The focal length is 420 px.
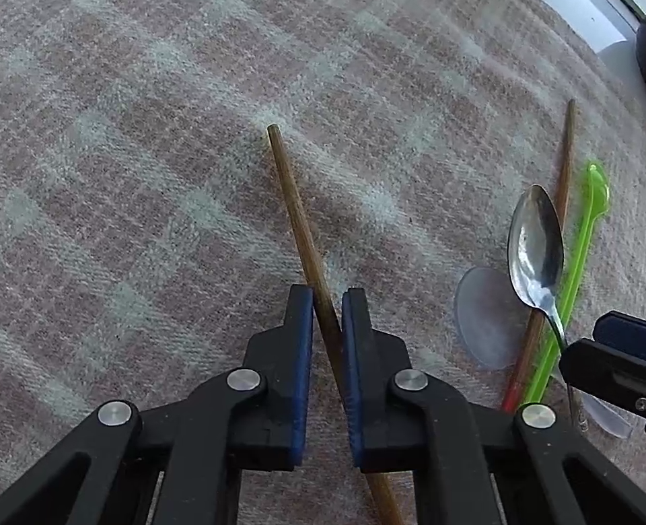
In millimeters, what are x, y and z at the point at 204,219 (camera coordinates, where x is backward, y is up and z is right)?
(-130, 13, -38)

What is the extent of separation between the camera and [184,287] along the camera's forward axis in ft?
0.410

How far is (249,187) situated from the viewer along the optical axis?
137mm

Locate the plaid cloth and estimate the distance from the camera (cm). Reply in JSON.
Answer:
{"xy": [53, 106], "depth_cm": 11.8}

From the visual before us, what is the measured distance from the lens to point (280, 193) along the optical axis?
0.140 m

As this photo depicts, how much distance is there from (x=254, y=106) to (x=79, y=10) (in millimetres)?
89

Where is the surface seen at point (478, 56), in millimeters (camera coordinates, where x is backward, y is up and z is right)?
(-185, 104, 82)

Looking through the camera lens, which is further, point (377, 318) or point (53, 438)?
point (377, 318)

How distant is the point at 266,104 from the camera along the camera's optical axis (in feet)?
0.473

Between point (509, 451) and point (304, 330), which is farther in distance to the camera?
point (304, 330)

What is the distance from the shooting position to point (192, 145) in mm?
133

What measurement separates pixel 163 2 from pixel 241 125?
0.225 ft

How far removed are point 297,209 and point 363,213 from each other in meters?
0.026

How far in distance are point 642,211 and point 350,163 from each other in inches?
8.32

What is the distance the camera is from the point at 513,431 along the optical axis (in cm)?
7.2

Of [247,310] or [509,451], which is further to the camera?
[247,310]

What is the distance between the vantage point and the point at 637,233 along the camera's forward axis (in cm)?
20.6

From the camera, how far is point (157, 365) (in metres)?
0.118
